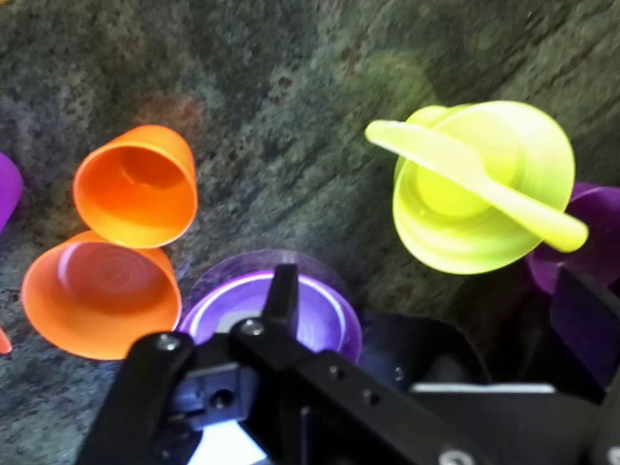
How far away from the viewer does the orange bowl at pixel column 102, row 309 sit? 45.0 cm
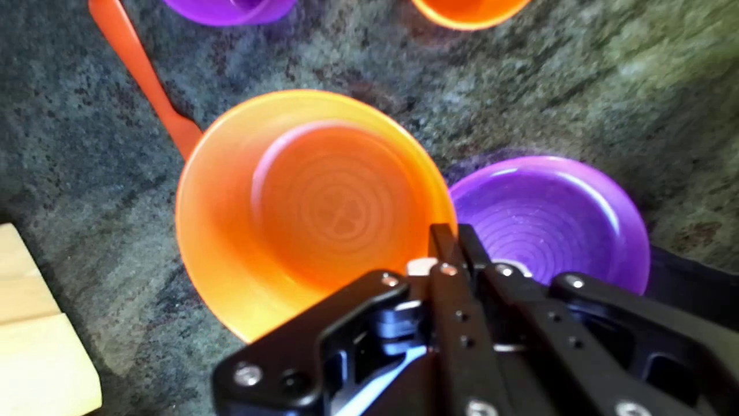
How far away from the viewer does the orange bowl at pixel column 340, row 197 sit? 20.7 cm
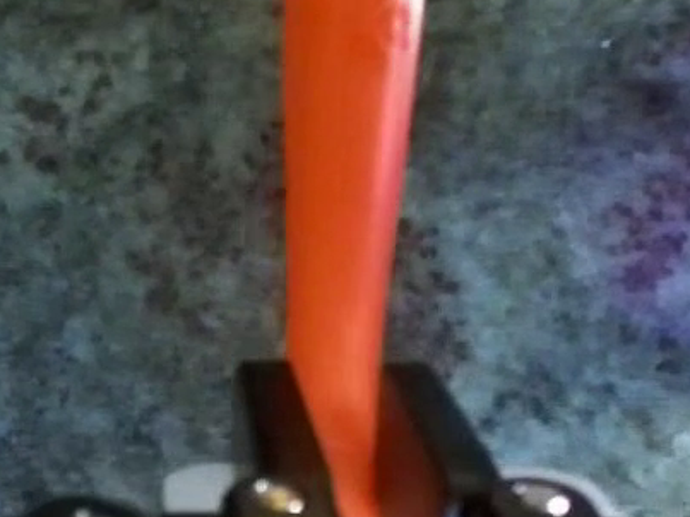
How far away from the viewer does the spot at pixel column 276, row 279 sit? 22.4 cm
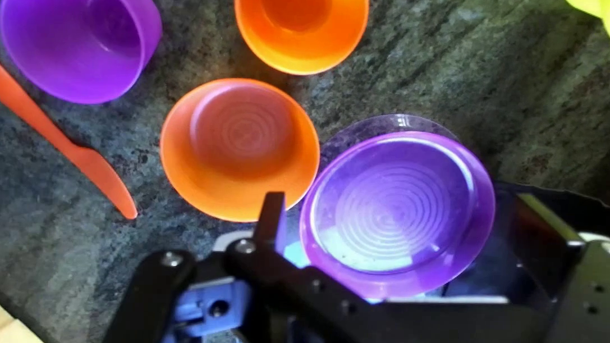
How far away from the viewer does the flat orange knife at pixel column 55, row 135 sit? 34.5 cm
